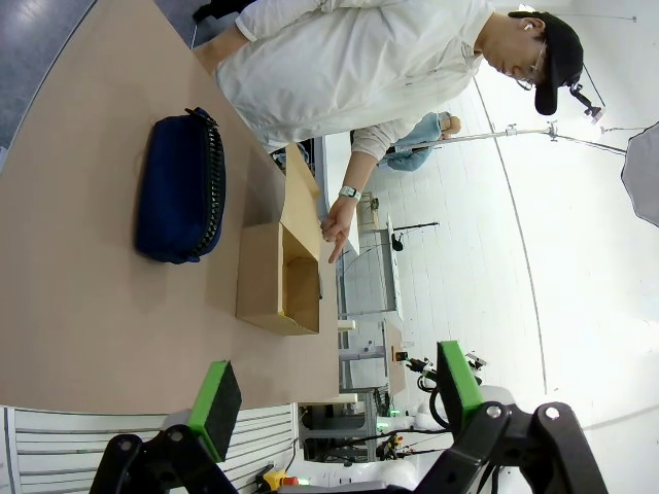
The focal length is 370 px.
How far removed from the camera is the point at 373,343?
157.03 inches

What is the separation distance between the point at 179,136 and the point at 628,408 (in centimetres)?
476.6

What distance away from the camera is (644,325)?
3.180 m

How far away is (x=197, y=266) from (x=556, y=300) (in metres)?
4.232

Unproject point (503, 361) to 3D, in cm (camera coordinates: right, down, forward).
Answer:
(190.4, 120.1, 370.4)

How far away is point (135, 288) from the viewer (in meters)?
0.423

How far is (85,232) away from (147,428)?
381 mm

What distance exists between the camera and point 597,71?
3.708 meters

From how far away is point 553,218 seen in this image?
3.954 metres

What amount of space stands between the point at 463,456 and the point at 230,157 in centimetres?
70.5

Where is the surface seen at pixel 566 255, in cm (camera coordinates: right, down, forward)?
(278.1, 3.3, 378.8)

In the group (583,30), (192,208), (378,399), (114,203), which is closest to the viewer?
(114,203)

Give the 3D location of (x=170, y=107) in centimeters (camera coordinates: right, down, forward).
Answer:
(-25.2, -23.0, 52.2)

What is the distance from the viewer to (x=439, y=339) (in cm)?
398.6

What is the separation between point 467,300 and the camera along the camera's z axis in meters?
4.037

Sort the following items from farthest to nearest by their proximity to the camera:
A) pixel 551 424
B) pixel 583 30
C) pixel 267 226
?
pixel 583 30 > pixel 267 226 > pixel 551 424

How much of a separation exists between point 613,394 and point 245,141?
4469 millimetres

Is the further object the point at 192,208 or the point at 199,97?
the point at 199,97

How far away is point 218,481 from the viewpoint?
0.084 metres

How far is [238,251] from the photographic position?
70.2 cm

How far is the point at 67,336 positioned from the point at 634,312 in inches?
191.67

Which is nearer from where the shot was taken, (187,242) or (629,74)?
(187,242)

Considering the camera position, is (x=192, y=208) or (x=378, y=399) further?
(x=378, y=399)
